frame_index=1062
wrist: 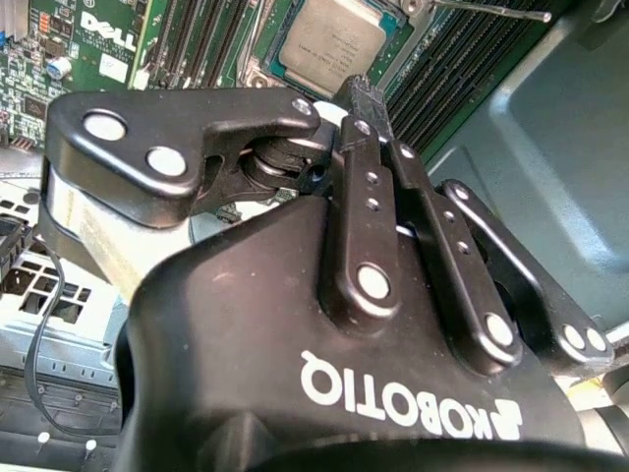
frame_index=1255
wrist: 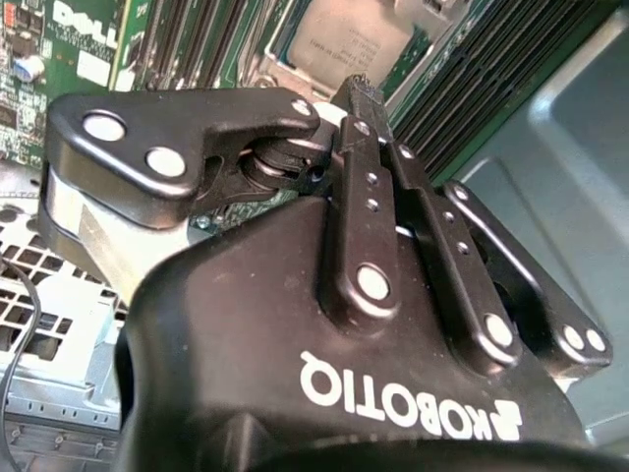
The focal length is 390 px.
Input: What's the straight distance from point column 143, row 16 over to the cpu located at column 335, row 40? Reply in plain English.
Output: Approximately 76 millimeters.
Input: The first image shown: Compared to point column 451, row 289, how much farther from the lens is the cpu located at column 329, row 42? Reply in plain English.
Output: Around 116 millimeters deeper.
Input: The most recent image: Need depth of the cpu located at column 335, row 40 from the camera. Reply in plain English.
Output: About 160 millimeters from the camera.
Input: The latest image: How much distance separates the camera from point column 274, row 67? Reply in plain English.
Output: 171 millimeters, roughly.
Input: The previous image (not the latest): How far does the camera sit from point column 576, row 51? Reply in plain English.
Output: It's roughly 180 millimeters from the lens.
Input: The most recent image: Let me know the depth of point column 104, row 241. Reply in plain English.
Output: Approximately 68 millimeters.
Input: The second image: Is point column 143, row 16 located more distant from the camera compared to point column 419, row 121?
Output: No
